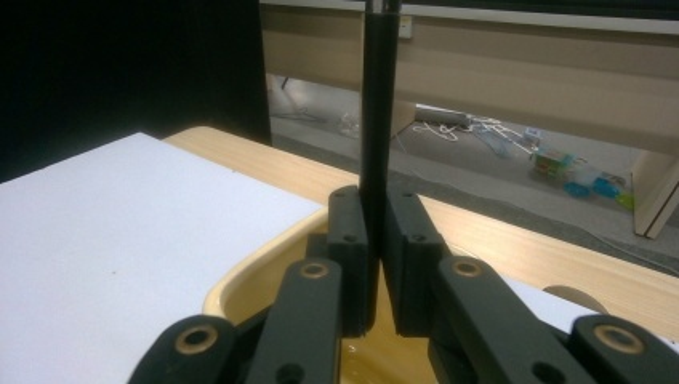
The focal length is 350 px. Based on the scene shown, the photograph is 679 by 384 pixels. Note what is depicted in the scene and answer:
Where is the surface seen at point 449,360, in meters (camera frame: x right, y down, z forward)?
(0.021, 0.033, 0.067)

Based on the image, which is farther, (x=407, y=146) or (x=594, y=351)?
(x=407, y=146)

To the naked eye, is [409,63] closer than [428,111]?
Yes

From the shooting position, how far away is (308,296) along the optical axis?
0.201 ft

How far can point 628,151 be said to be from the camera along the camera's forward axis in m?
1.68

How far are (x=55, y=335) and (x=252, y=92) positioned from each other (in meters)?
1.09

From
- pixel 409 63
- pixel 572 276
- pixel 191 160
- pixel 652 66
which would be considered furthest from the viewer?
pixel 409 63

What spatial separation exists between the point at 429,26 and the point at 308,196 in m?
1.13

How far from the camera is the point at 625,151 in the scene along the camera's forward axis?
5.551 feet

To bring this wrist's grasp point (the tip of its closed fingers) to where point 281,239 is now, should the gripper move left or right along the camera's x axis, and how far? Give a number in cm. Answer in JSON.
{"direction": "left", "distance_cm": 3.2}

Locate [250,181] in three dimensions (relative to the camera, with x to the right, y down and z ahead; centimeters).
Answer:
(-9.8, -1.1, 38.4)

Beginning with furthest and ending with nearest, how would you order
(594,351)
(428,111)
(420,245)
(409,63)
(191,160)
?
(428,111) → (409,63) → (191,160) → (420,245) → (594,351)

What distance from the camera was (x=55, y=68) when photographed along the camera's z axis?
74.3 cm

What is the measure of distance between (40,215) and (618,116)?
4.824ft

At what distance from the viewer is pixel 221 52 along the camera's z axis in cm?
112.8

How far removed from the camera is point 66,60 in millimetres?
760

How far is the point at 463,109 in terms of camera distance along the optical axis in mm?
1384

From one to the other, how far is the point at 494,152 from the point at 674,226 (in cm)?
75.0

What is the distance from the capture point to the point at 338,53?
1516 millimetres

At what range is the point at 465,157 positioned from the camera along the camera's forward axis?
1.75 metres

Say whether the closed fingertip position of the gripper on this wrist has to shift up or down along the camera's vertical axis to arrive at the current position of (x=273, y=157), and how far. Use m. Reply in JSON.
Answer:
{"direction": "up", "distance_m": 0.052}

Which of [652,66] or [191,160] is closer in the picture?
[191,160]

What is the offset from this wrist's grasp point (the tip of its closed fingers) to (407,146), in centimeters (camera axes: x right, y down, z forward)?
(35.2, -24.7, 173.0)

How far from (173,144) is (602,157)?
1.93 meters

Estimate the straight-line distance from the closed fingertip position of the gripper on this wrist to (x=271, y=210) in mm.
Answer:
239

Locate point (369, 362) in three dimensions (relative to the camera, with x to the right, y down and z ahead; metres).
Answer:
(0.017, 0.096, 0.196)

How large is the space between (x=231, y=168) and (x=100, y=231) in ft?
0.53
